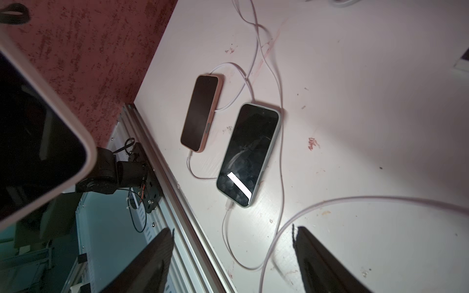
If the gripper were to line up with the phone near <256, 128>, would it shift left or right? right
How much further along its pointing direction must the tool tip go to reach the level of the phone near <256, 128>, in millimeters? 181 millimeters
